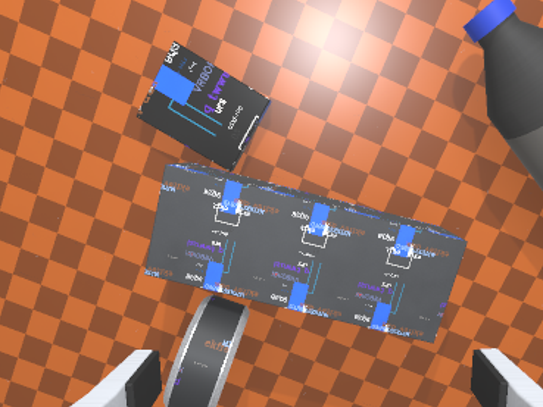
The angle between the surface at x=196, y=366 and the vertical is 72°.
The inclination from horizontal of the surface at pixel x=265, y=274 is 0°.
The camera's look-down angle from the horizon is 82°.
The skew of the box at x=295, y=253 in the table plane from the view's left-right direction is 14°.
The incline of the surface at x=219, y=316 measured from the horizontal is 68°.
